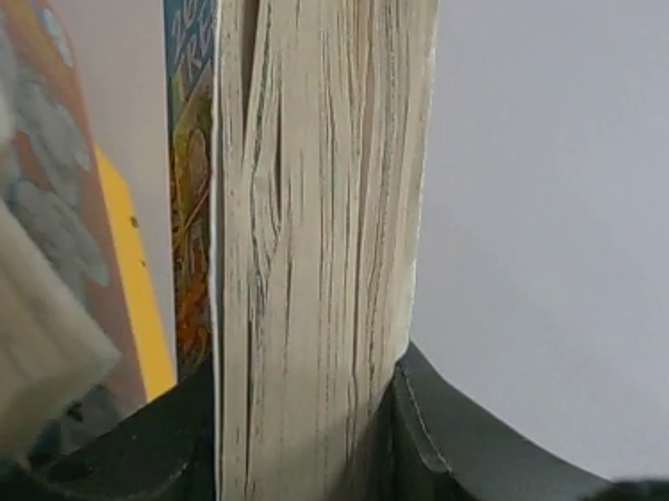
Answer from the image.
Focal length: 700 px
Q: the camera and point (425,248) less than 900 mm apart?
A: Yes
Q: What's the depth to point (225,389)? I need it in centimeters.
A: Approximately 9.6 cm.
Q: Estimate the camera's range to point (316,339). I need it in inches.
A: Its depth is about 4.0 in.
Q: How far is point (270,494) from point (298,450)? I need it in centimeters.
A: That's roughly 0.7 cm.
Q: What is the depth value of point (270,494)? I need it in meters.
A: I'd estimate 0.099 m.
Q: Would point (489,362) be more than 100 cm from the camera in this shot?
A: No
